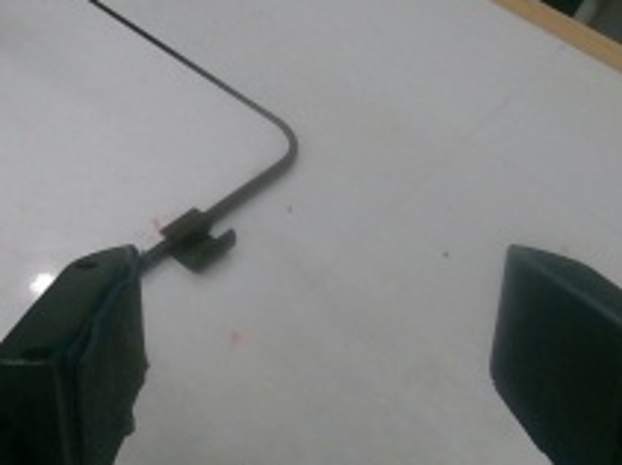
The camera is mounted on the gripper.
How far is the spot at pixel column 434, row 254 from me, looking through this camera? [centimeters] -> ~24 centimeters
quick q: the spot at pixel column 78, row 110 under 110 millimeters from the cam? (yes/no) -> No
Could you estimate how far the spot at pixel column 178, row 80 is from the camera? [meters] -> ~0.26 meters
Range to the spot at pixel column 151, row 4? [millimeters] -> ~303 millimeters
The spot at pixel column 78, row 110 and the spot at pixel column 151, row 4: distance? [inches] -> ~4 inches
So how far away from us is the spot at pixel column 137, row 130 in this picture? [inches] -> ~9 inches
